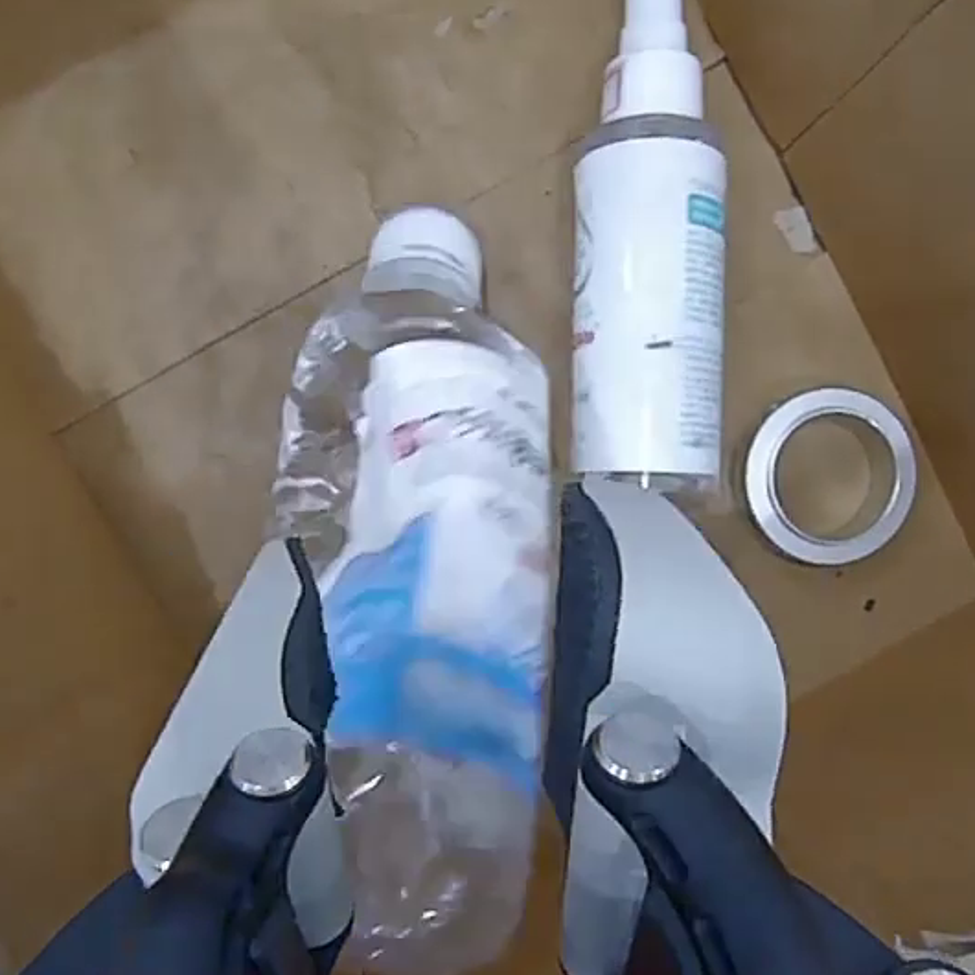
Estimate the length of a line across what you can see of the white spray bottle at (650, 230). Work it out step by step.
Physical span ≈ 3.9 cm
Opposite edges: (574, 230), (725, 231)
Span in pixels = sqrt((725 - 574)^2 + (231 - 230)^2) = 151 px
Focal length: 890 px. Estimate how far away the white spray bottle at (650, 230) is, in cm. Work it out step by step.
Distance = focal length * physical span / span in pixels = 890 * 3.9 / 151 = 23.0 cm
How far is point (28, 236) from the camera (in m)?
0.246
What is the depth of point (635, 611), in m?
0.090
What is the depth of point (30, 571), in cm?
19.6
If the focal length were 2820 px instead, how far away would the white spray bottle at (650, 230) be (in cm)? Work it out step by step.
Distance = focal length * physical span / span in pixels = 2820 * 3.9 / 151 = 72.8 cm
